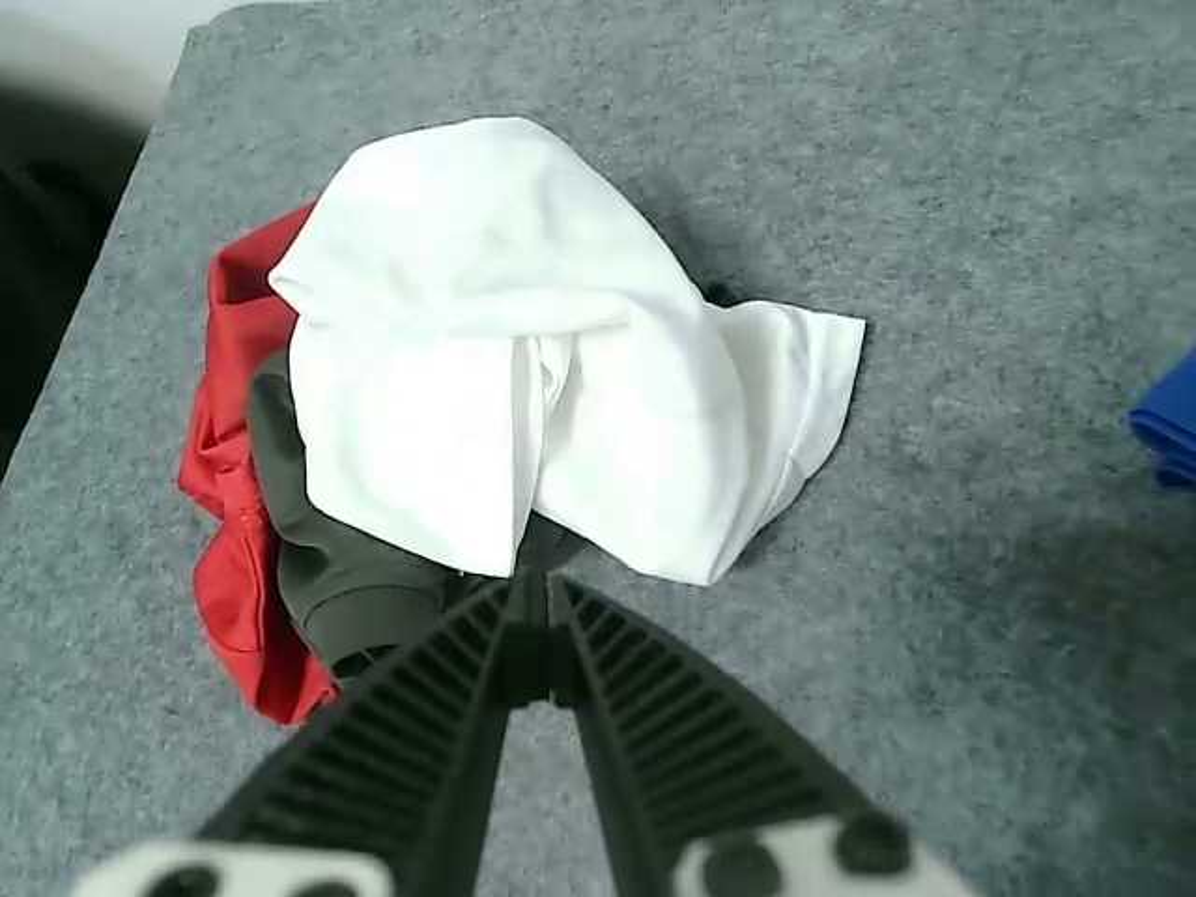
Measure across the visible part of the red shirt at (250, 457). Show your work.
Physical size ~ 18.1 cm
Endpoints: (239, 239), (263, 712)
Apparent size = sqrt((263 - 239)**2 + (712 - 239)**2) = 474 px
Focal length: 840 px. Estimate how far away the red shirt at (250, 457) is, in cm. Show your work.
Distance from the camera = focal length * physical size / apparent size = 840 * 18.1 / 474 = 32.1 cm
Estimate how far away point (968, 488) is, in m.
0.291
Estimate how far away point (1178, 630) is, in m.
0.255
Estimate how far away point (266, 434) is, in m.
0.300
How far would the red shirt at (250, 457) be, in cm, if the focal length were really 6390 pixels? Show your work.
Distance from the camera = focal length * physical size / apparent size = 6390 * 18.1 / 474 = 244.0 cm
